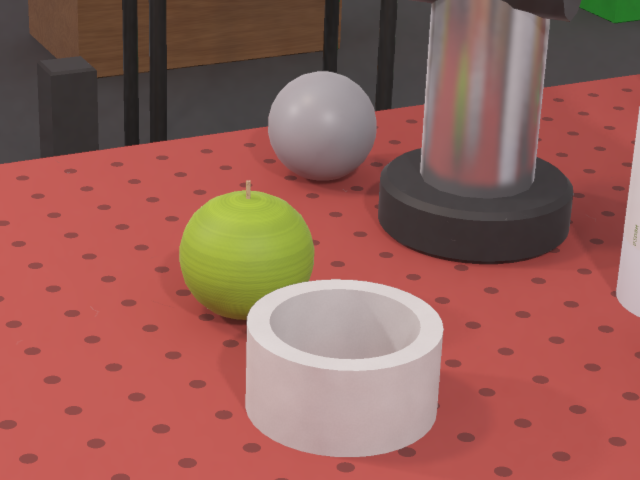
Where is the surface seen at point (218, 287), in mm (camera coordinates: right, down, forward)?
(-55, 26, 854)

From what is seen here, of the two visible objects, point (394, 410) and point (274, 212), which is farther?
point (274, 212)

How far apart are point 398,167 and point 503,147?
0.270 ft

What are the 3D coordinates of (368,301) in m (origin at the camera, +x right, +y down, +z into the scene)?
(0.025, 0.032, 0.821)

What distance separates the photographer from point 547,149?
115.3 centimetres

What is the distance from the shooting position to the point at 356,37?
3.767 meters

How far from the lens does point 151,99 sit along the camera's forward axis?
2530 millimetres

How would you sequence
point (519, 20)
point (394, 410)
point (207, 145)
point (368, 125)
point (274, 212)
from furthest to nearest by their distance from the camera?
point (207, 145) > point (368, 125) > point (519, 20) > point (274, 212) > point (394, 410)

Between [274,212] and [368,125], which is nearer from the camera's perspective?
[274,212]

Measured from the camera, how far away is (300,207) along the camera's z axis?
3.406 feet

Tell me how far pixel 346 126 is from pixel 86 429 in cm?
34.0

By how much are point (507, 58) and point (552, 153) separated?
0.727ft

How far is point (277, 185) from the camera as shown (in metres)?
1.071

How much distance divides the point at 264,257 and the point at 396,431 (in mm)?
137

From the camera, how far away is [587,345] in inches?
34.47

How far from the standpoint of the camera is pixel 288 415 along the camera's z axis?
76.1 centimetres

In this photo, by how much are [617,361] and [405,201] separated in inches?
7.14

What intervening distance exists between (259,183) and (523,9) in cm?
24.1

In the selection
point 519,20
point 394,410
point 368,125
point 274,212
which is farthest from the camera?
point 368,125

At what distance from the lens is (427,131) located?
3.221 ft

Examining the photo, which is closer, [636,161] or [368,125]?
[636,161]

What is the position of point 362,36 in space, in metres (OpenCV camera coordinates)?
(0.102, -0.491, 3.776)

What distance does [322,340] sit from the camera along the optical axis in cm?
83.2
